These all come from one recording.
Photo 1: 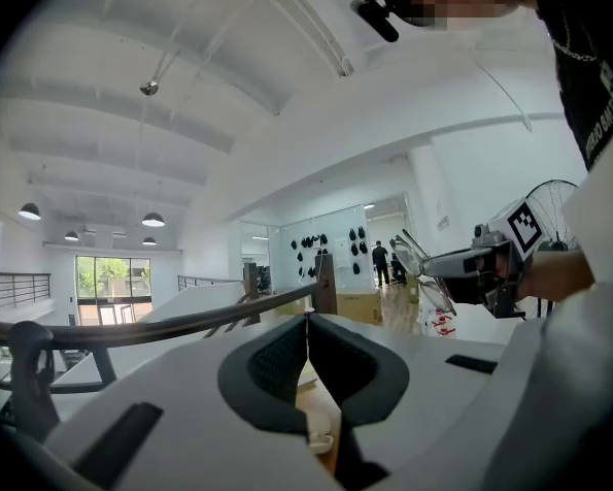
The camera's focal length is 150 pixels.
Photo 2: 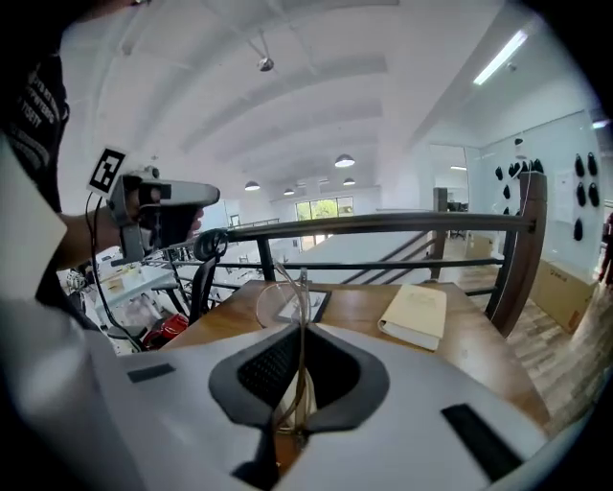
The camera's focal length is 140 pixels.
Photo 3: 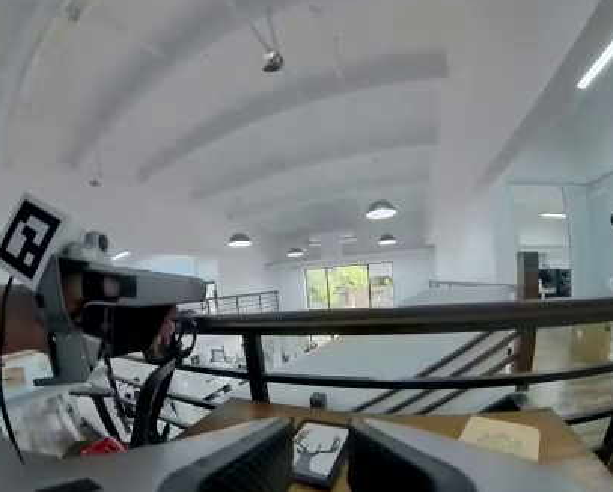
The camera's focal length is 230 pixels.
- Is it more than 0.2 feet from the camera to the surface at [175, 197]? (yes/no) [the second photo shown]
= yes
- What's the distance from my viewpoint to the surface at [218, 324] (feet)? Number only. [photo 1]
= 2.1
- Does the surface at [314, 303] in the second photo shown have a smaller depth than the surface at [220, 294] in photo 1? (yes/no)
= yes
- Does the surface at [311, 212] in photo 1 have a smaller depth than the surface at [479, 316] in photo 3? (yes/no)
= no
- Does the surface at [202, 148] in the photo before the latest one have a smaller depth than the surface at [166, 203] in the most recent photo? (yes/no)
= yes
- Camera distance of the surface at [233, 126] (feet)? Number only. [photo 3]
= 11.4
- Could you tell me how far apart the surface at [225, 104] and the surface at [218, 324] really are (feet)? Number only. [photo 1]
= 9.6
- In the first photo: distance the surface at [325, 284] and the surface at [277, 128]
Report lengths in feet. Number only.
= 7.4
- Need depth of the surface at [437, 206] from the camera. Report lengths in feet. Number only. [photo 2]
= 4.8
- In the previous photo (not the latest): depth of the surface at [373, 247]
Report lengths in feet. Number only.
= 6.4
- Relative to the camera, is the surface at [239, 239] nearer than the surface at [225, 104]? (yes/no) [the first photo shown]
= no
